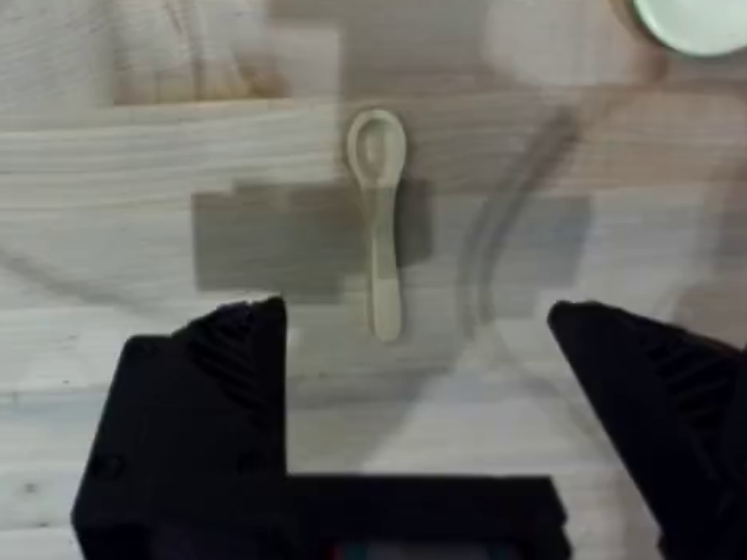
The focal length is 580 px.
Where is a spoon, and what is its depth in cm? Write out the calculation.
Pixel: (377, 137)
Edges: (376, 109), (376, 336)
Size in the image = 336 - 109 = 227 px
Actual size ≈ 10.9 cm
Distance = focal length * actual size / size in the image = 580 * 10.9 / 227 = 27.9 cm
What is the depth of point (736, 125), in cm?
26.2
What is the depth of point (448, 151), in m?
0.260
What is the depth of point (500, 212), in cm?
27.2
